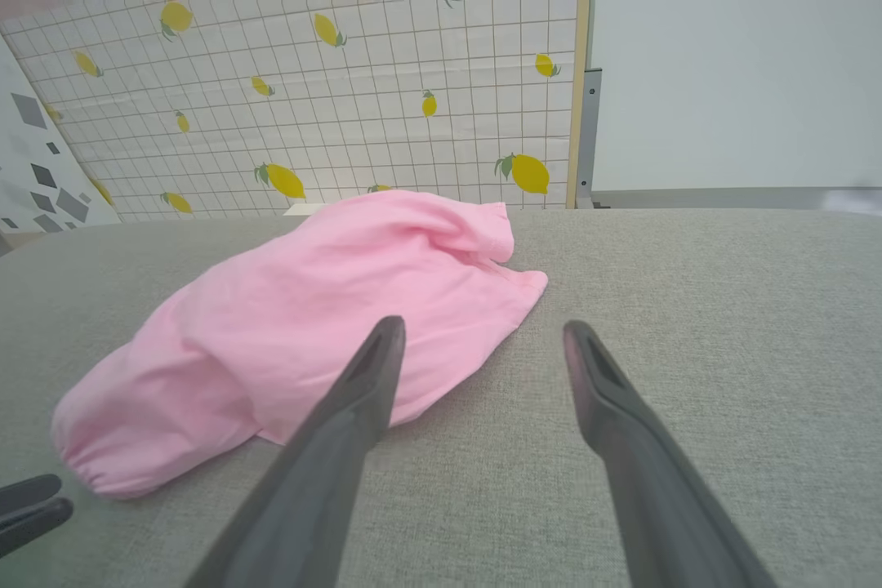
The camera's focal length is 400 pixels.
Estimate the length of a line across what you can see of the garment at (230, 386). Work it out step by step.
True size ≈ 27.0 cm
Edge pixels: (73, 470), (512, 237)
Size in the image = sqrt((512 - 73)^2 + (470 - 237)^2) = 497 px
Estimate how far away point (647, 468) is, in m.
0.068
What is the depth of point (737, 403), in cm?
20.6
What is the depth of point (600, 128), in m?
0.945
